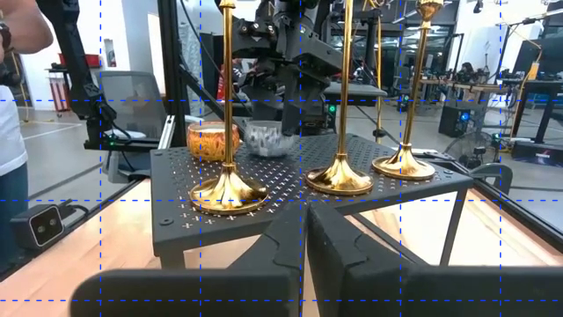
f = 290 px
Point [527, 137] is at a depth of 3.61m.
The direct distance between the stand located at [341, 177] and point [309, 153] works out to 0.12m.
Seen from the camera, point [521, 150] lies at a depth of 3.46m.
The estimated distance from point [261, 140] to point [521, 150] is 4.32m.
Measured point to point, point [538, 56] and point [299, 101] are 4.52m apart.
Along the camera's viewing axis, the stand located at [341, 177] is 0.27m out.
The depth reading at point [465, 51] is 4.68m.
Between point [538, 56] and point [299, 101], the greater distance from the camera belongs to point [538, 56].
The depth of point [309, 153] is 0.39m.
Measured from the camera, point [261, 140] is 0.35m away.
